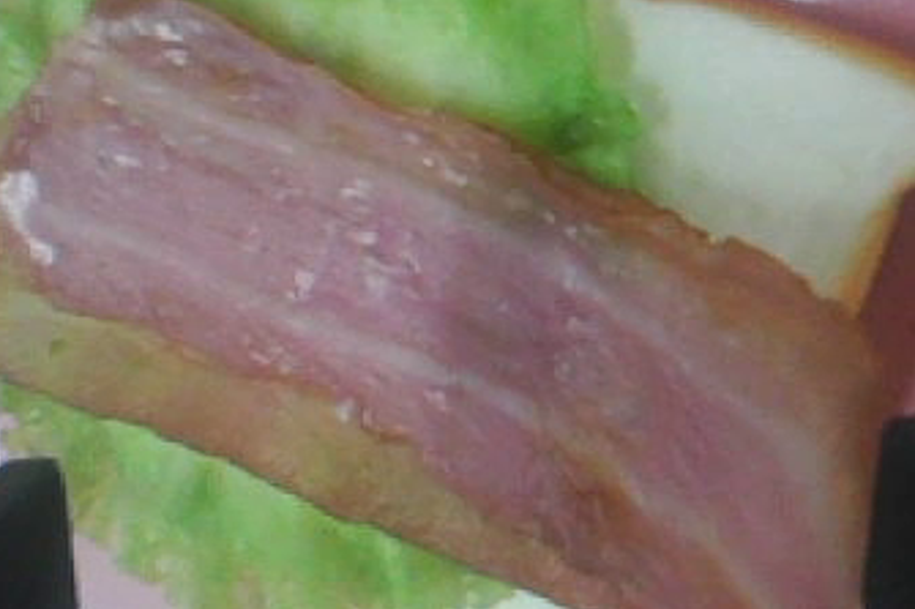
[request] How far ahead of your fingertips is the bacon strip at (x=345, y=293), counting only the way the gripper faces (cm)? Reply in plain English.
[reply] In the gripper's forward direction, the gap from the tips to the bacon strip at (x=345, y=293) measures 6 cm.
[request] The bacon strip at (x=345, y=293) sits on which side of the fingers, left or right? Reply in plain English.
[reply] From the hand's current position, the bacon strip at (x=345, y=293) is to the left.
